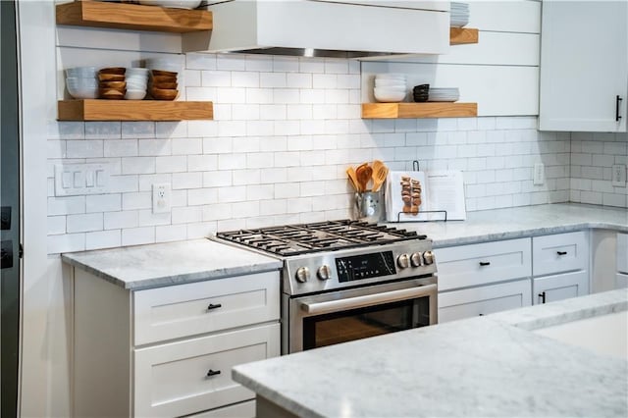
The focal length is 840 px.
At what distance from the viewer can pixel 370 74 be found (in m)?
4.24

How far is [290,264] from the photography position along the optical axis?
3225mm

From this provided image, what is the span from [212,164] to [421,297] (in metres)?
1.10

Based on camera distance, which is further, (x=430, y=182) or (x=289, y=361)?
(x=430, y=182)

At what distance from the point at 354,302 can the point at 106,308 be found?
957 mm

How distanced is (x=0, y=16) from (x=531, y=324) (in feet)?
7.58

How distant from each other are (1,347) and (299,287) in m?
1.21

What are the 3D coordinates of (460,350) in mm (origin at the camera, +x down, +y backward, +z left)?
(317, -1869, -328)

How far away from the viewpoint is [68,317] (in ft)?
11.2

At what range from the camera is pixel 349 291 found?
3365 mm

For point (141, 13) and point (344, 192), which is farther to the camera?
point (344, 192)

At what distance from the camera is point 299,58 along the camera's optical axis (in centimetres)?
398

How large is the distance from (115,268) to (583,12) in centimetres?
296

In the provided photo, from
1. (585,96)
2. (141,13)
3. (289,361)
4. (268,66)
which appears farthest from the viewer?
(585,96)

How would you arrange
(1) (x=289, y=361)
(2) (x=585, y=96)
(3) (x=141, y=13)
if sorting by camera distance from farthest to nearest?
(2) (x=585, y=96) → (3) (x=141, y=13) → (1) (x=289, y=361)

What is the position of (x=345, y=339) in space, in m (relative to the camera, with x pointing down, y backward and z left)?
(0.53, -3.39, -0.13)

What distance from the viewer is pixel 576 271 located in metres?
4.34

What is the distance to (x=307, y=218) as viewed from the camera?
4117mm

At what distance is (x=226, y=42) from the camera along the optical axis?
3.39 meters

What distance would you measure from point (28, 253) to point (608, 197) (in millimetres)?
3320

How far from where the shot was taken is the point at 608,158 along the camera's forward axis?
494 cm

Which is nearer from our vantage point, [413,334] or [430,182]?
[413,334]

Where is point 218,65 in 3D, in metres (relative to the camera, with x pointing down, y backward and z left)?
(-0.64, -3.73, 0.43)
